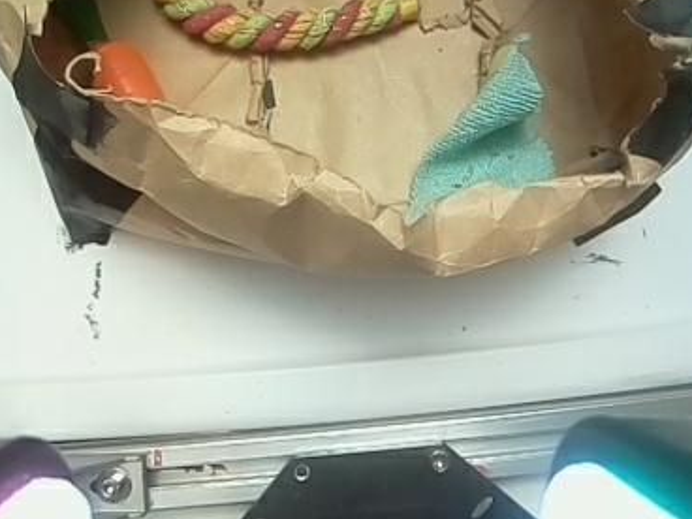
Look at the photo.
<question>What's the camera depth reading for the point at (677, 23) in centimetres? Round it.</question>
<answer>~20 centimeters</answer>
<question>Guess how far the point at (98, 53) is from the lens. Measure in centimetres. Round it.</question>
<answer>~27 centimeters</answer>
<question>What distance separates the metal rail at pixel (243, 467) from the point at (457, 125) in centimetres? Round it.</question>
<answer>~18 centimeters</answer>
